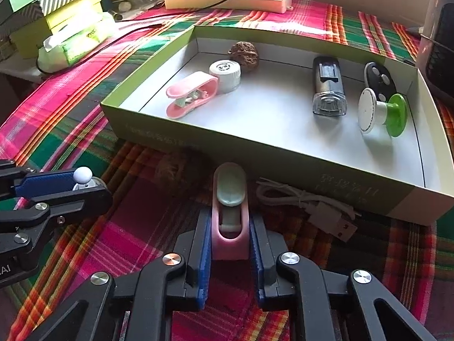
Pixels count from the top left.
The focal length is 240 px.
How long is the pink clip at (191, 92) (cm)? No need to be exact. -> 4
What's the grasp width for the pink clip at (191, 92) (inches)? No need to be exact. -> 1
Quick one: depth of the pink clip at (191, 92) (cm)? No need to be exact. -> 18
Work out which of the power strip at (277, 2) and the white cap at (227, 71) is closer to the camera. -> white cap
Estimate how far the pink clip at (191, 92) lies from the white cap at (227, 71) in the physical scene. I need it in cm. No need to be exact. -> 4
